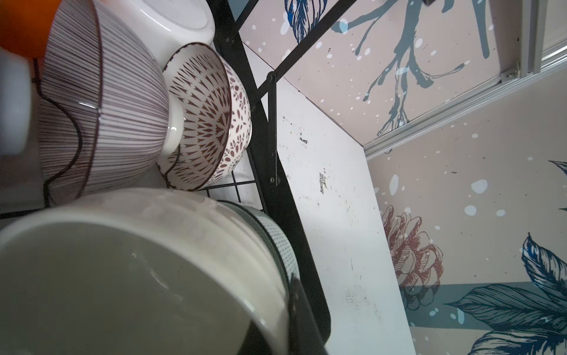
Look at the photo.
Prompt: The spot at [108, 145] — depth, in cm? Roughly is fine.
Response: 9cm

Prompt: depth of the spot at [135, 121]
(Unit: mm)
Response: 100mm

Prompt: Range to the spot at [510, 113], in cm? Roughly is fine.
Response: 50cm

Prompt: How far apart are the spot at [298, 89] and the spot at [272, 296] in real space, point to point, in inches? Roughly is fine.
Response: 21in

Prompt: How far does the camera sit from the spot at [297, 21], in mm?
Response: 416mm

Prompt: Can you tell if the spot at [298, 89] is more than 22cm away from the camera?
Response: yep

